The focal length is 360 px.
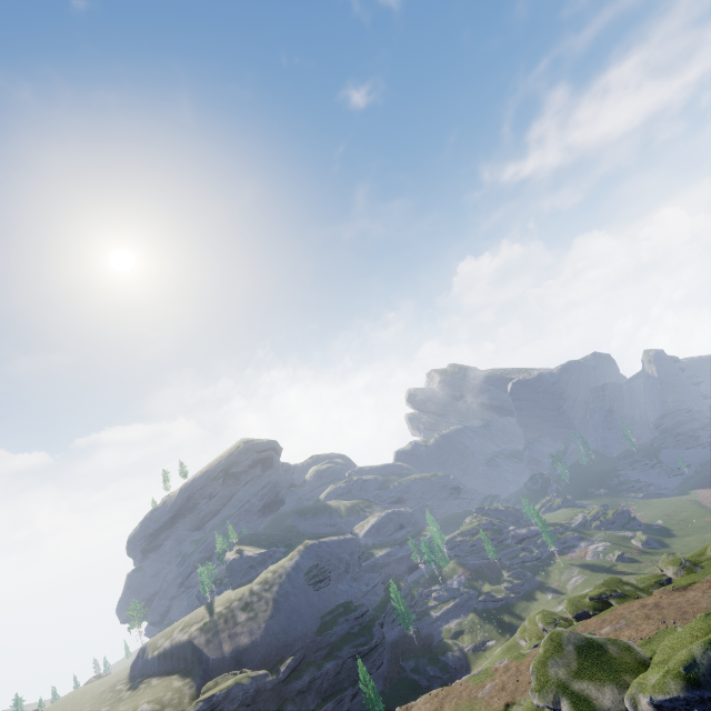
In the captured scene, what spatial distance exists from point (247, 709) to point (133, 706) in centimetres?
2431

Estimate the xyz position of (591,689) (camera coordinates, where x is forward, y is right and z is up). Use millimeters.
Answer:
(27531, 18282, -25854)

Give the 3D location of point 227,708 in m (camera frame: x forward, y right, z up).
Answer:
(66.31, -23.93, -65.79)

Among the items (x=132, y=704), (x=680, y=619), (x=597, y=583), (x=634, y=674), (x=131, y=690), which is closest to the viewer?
(x=634, y=674)

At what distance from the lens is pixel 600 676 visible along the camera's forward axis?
92.1ft

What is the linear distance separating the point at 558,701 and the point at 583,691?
212cm

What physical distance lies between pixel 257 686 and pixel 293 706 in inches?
348

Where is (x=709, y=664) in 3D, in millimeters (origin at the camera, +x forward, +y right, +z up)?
(23562, 23452, -20507)

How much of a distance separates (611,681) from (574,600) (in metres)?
25.0

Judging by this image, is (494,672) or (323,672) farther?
(323,672)

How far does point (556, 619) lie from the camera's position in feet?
157

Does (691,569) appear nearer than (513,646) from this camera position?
Yes

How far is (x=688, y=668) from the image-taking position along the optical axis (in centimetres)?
2392

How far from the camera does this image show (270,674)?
244 feet

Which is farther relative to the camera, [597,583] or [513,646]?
[513,646]

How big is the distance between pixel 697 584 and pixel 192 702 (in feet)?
295

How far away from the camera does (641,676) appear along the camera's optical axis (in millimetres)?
26047

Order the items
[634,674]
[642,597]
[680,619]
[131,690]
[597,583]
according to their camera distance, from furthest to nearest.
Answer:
[131,690] > [597,583] > [642,597] > [680,619] > [634,674]

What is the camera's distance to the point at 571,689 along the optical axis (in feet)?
91.8

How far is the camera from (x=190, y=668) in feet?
261

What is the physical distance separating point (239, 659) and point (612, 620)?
7570 centimetres

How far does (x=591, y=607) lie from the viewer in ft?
153

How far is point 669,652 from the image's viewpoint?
25.9 m
